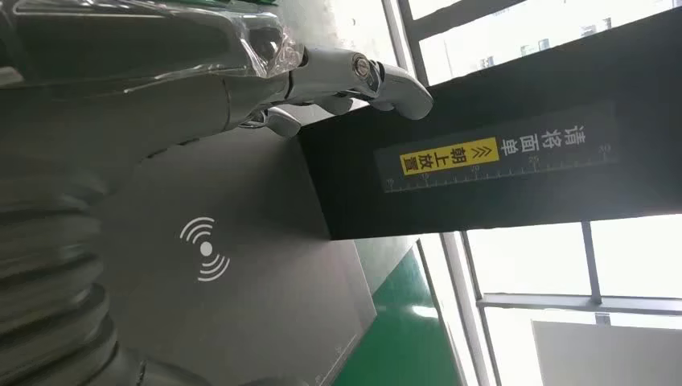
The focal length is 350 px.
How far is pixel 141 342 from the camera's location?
8.68 inches

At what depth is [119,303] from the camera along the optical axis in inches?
8.39
